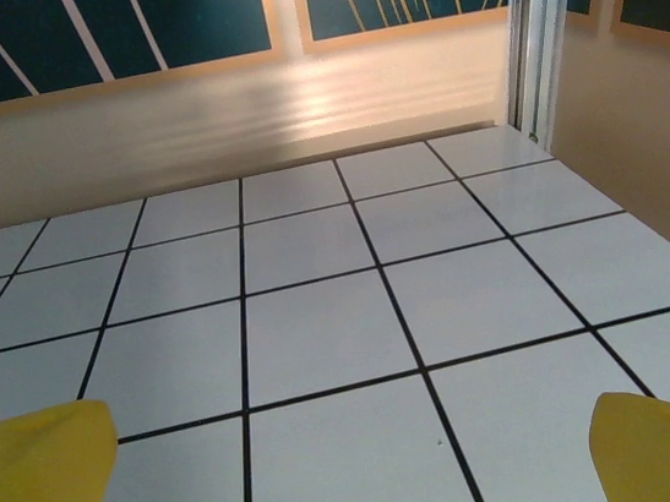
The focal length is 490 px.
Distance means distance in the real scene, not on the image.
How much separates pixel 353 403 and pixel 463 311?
93 millimetres

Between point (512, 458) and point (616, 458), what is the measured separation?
150 mm

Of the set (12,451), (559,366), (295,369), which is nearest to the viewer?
(12,451)

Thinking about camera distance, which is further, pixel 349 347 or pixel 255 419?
pixel 349 347

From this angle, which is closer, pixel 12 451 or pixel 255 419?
pixel 12 451

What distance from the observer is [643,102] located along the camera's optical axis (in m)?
0.395

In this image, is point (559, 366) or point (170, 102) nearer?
point (559, 366)

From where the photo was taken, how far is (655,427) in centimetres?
7.4

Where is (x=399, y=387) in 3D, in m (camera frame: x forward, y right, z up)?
(0.262, 0.035, -0.074)

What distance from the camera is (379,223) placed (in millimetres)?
398

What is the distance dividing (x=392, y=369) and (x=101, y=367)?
7.24 inches

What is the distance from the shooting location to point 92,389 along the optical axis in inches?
11.49

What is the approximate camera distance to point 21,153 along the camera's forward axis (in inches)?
19.43

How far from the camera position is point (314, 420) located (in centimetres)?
25.2

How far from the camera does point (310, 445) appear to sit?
24.1cm

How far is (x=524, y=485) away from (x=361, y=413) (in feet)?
0.270

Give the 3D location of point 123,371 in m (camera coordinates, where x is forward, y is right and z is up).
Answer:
(0.302, -0.132, -0.075)

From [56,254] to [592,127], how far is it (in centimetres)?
51.5

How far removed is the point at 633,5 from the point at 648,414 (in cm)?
43.3

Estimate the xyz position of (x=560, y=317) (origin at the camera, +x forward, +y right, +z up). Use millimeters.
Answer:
(285, 134, -40)

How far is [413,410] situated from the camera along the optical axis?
248mm

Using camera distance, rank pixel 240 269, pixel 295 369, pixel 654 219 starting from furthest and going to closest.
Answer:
pixel 654 219, pixel 240 269, pixel 295 369

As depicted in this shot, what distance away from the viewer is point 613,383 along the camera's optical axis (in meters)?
0.243
